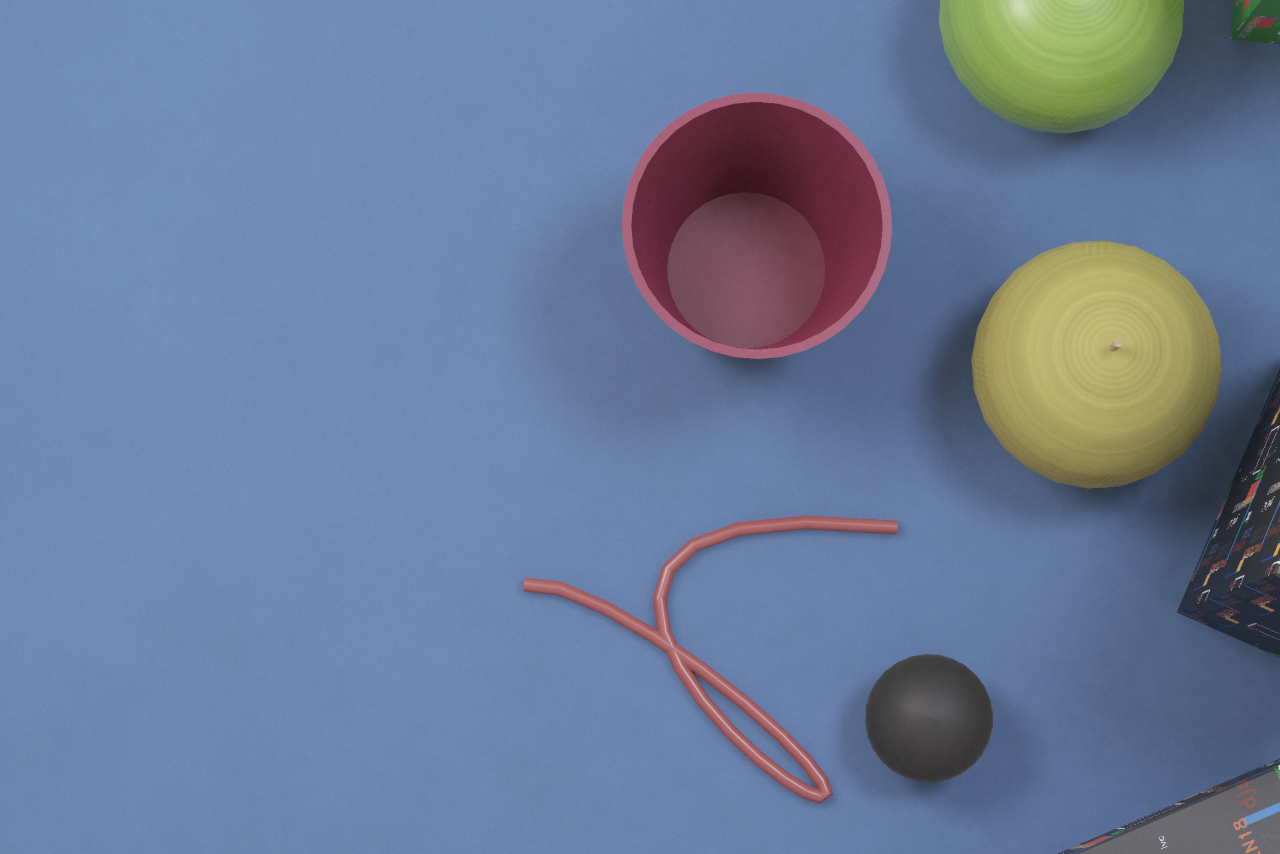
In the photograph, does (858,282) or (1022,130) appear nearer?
(858,282)

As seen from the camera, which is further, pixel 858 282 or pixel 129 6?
pixel 129 6

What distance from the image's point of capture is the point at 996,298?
1.105m

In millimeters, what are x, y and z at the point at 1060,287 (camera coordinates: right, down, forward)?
(137, -45, 1084)

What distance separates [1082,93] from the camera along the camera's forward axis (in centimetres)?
110.0

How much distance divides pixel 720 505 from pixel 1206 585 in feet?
0.550

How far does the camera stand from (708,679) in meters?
1.132

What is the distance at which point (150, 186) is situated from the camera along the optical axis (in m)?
1.156

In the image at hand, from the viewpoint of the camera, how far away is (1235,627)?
43.84 inches

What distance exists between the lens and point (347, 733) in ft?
3.718

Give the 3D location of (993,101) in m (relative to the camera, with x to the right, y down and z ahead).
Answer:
(0.119, -0.109, 1.117)

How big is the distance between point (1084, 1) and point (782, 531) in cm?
20.6

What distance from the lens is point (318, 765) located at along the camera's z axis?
113.2 centimetres

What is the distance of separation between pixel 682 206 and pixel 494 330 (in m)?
0.078

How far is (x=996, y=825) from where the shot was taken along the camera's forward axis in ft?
3.711

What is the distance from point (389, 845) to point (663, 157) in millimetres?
252

